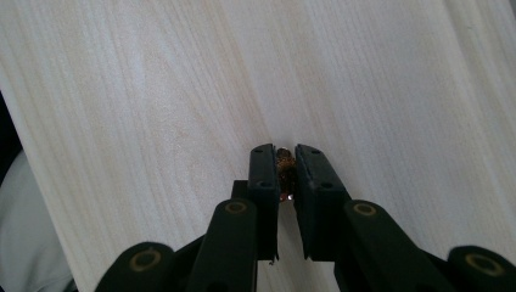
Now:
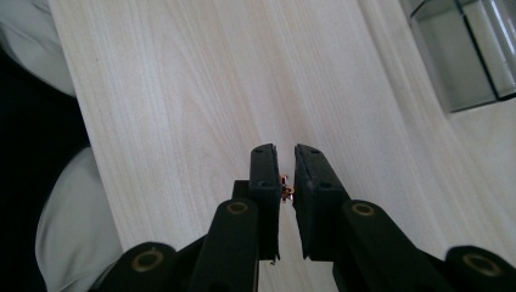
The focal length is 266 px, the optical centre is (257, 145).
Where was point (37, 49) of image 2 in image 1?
out of view
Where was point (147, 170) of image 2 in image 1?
[100, 160]
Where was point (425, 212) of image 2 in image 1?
[497, 208]
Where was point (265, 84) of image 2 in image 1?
[266, 27]
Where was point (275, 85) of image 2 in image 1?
[280, 29]
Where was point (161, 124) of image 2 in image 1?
[114, 92]
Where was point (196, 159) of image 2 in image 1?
[168, 142]
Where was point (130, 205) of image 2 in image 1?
[79, 208]
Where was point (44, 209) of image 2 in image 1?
out of view
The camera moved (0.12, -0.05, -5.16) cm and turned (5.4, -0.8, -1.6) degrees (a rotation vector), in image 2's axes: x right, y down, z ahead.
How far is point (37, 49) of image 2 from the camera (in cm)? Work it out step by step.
Match in image 1: out of view, so can't triangulate
Depth ≈ 26.6 cm
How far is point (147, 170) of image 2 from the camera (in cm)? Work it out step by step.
Match in image 1: (100, 160)
Lens distortion: small
Without the rotation = (100, 160) rotated by (-5.4, 0.8, 1.6) degrees = (103, 181)
Disparity in x = 103 - 147 = -44 px
Pixels from centre = 103 - 257 = -154 px
Depth = (focal length × move right - pixels from centre × move ahead) / disparity = (266 × 0.12 - (-154) × (-5.16)) / (-44) = (31.92 - 794.64) / (-44) = -762.72 / (-44) = 17.3 cm
